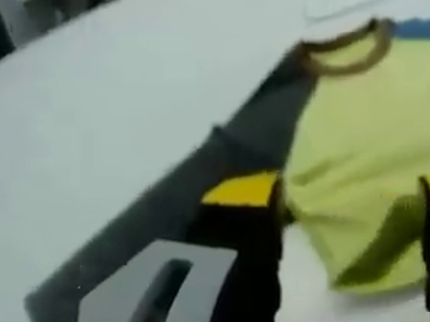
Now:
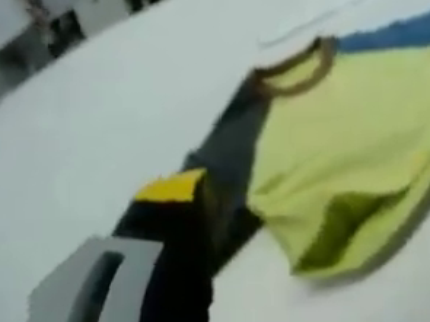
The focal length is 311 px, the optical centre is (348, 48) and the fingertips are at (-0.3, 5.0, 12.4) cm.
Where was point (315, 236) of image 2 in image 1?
[370, 242]
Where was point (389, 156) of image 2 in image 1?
out of view
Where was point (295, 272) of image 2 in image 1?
[335, 285]
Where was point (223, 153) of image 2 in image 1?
[257, 130]
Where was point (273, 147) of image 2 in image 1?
[317, 130]
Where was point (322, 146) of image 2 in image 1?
[376, 135]
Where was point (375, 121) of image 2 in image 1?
out of view
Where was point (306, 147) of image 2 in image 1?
[358, 135]
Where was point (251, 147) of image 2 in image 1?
[292, 126]
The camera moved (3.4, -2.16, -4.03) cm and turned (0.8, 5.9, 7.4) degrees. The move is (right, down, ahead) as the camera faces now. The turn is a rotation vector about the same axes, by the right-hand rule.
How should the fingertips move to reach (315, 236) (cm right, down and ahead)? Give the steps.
Match in image 1: (370, 242)
Lens distortion: too large to triangulate
Depth: about 19.4 cm
Right of the camera: about -2.4 cm
Down from the camera: about 13.6 cm
From the fingertips = (right, down, depth) - fingertips = (-2.4, 13.6, 19.4) - (-0.3, 5.0, 12.4) = (-2.1, 8.6, 7.0) cm
If I closed now, would that point be between the fingertips? no
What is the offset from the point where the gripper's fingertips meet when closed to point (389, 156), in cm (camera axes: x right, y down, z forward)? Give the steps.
Match in image 1: out of view, so can't triangulate
Depth: about 28.2 cm
Right of the camera: about 3.9 cm
Down from the camera: about 10.3 cm
From the fingertips = (right, down, depth) - fingertips = (3.9, 10.3, 28.2) - (-0.3, 5.0, 12.4) = (4.2, 5.3, 15.8) cm
If I closed now, would that point be between the fingertips? no
